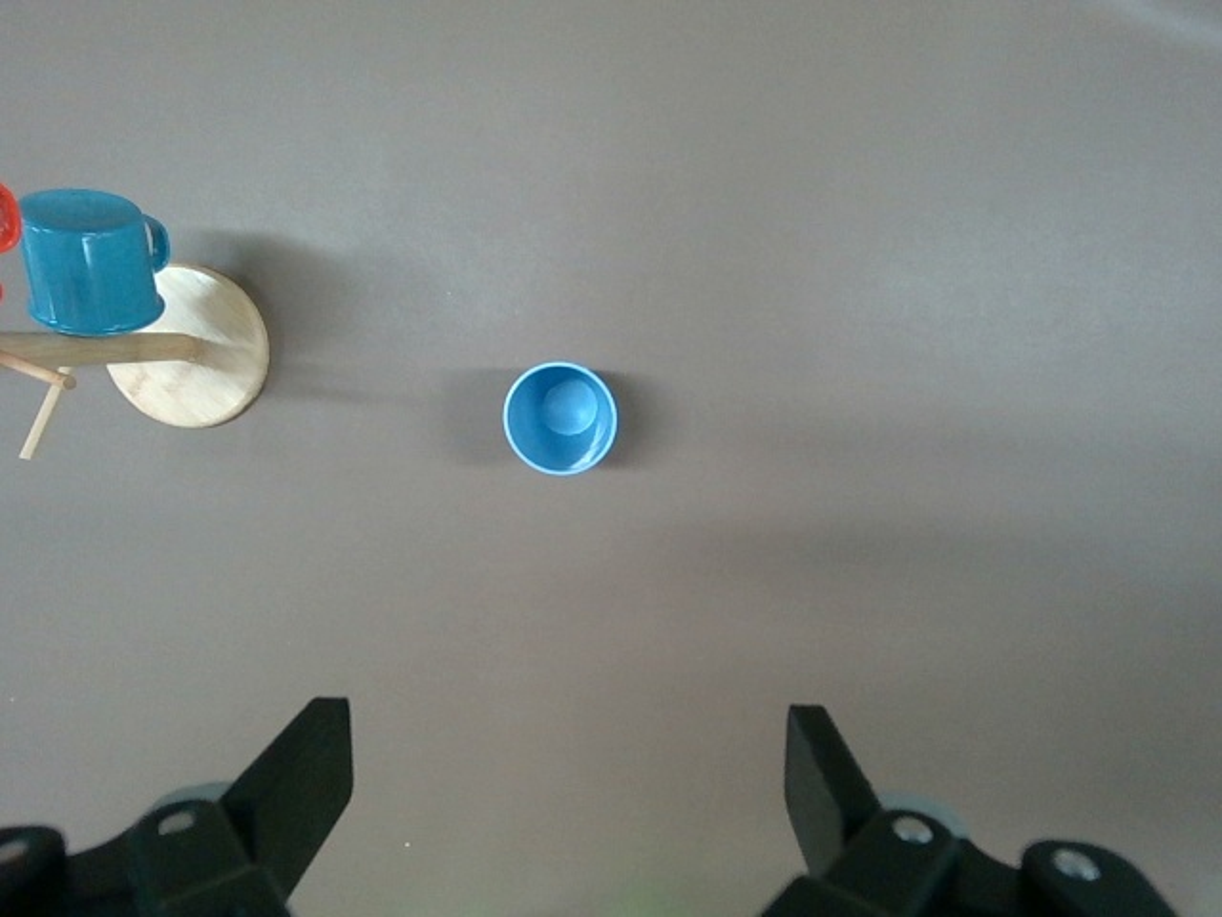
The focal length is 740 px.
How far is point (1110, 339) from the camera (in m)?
0.607
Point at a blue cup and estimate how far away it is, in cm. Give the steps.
Pixel: (96, 253)
Edge pixels: (95, 191), (95, 335)
Apparent span = 335 - 191 = 144 px
Real span ≈ 9.1 cm
Distance = focal length × real span / apparent span = 740 × 9.1 / 144 = 46.8 cm
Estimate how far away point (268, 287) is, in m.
0.592
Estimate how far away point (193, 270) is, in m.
0.572
